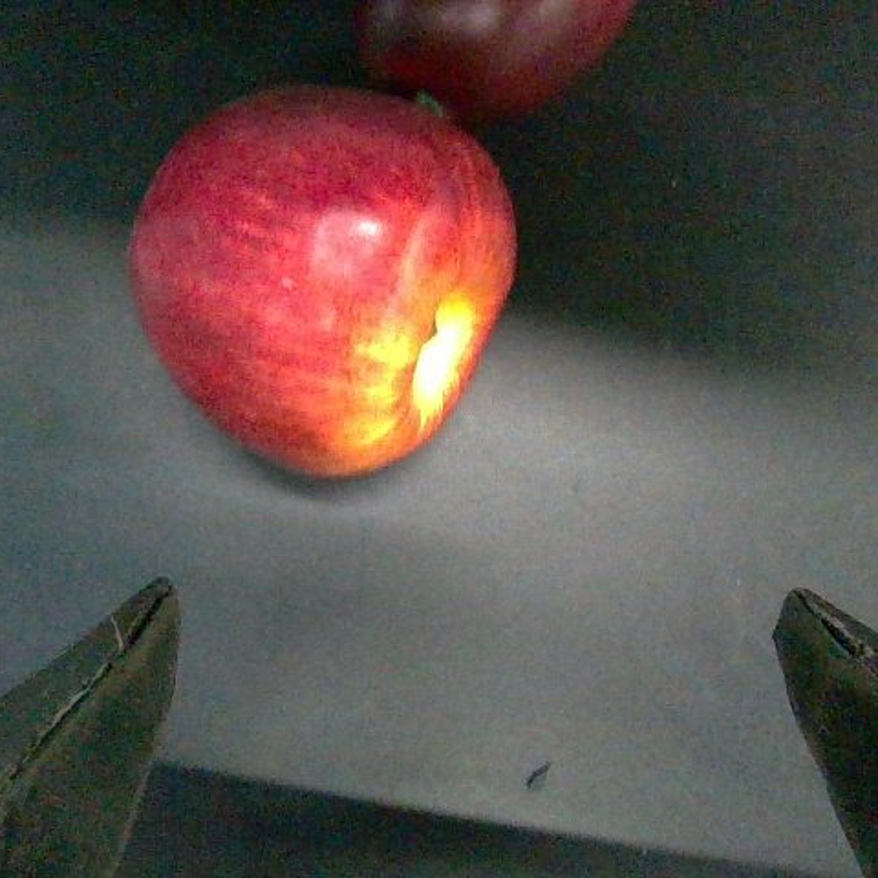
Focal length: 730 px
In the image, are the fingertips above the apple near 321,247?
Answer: No.
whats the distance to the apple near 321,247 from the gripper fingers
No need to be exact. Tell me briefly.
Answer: From the end effector fingertips to the apple near 321,247 it is 6 cm.
